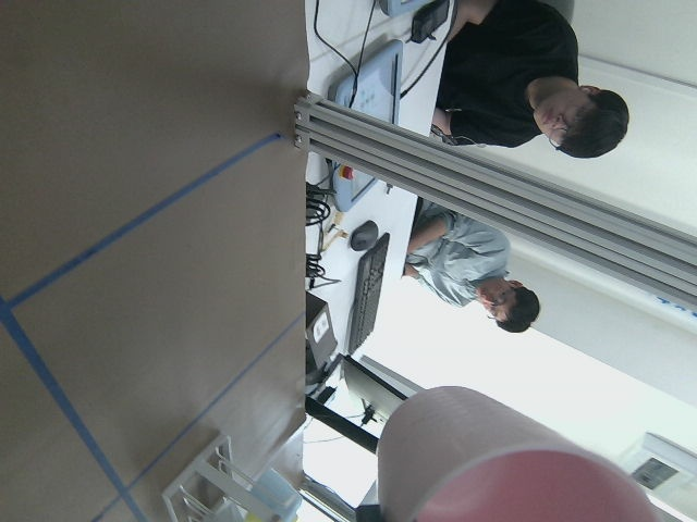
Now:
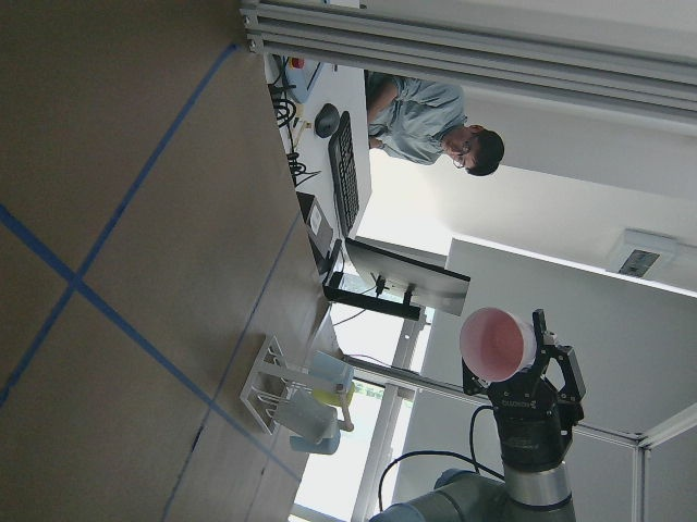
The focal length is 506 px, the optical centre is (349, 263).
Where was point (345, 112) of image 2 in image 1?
[386, 234]
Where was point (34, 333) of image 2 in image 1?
out of view
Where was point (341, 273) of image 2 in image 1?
[333, 389]
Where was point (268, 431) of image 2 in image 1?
out of view
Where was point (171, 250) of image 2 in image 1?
[135, 310]
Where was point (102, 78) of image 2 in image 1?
[118, 117]
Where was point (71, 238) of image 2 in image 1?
[15, 263]
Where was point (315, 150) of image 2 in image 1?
[343, 260]
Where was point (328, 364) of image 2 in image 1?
[275, 487]
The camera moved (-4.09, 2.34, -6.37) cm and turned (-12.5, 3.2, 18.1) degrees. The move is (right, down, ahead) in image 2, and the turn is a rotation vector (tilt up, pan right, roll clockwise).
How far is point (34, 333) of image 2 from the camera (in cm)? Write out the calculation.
In image 1: out of view, so can't triangulate
Depth by eye ≈ 43.6 cm
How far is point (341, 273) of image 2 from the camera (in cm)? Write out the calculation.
In image 1: (333, 389)
Lens distortion: small
Without the rotation = (333, 389) rotated by (12.5, -3.2, -18.1) degrees = (328, 281)
Parallax in x = 328 - 341 = -13 px
Pixels from centre = 328 - 349 = -21 px
Depth = (focal length · move right - pixels from centre · move ahead) / parallax = (506 · (-4.09) - (-21) · (-6.37)) / (-13) = (-2069.54 - 133.77) / (-13) = -2203.31 / (-13) = 169.5 cm
